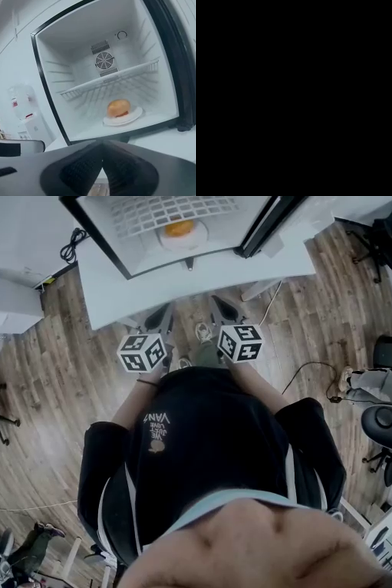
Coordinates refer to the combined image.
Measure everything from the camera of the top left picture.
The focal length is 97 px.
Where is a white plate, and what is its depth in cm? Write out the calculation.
Position in the image: (135, 116)
Edges: (103, 125), (143, 111)
Apparent span = √((143 − 103)² + (125 − 111)²) = 42 px
True span ≈ 15.2 cm
Depth = focal length × true span ÷ apparent span = 97 × 15.2 ÷ 42 = 35.1 cm
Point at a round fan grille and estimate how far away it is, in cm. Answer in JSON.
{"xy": [104, 61], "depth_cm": 45.9}
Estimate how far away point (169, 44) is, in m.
0.202
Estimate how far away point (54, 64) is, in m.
0.361
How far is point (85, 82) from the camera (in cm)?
49.9
